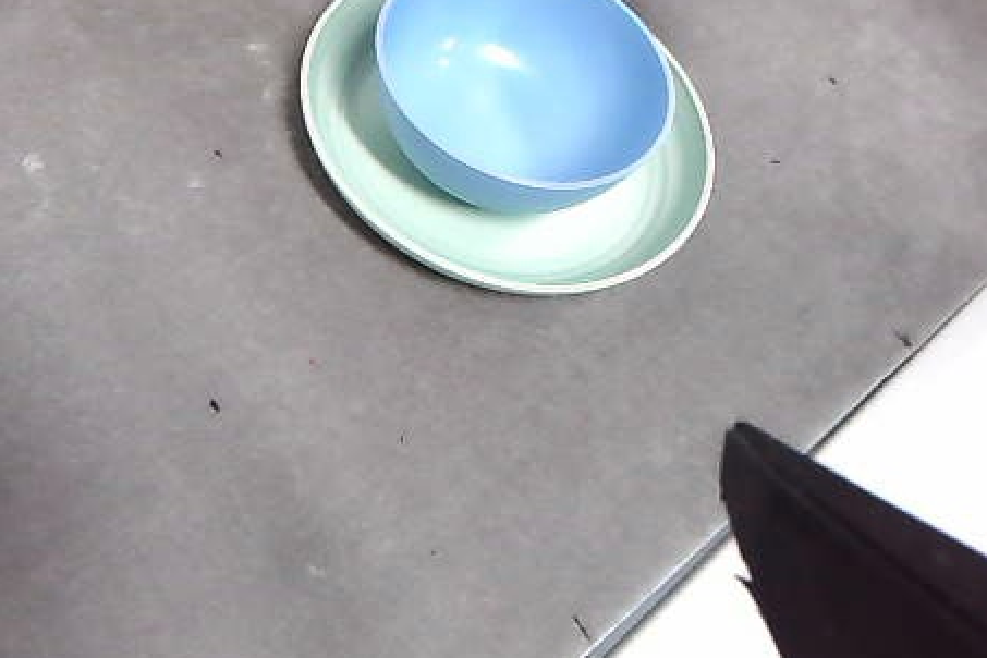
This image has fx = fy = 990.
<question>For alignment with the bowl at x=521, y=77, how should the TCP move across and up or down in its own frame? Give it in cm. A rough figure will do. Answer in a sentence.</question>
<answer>The in-plane displacement from the gripper axis to the bowl at x=521, y=77 amounts to 8 cm to the right and 4 cm down.</answer>
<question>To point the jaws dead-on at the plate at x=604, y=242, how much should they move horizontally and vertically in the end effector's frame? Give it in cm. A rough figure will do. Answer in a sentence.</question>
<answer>Aligning the claw with the plate at x=604, y=242 in the gripper's frame takes 11 cm to the right and 10 cm down.</answer>
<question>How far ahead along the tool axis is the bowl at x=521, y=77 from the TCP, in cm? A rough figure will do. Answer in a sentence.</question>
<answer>The forward distance from the fingertips along the gripper's pointing direction to the bowl at x=521, y=77 is 39 cm.</answer>
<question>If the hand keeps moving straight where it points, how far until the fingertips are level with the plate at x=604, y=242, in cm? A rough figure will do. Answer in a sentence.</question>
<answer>The approach-axis offset between the TCP and the plate at x=604, y=242 is 32 cm.</answer>
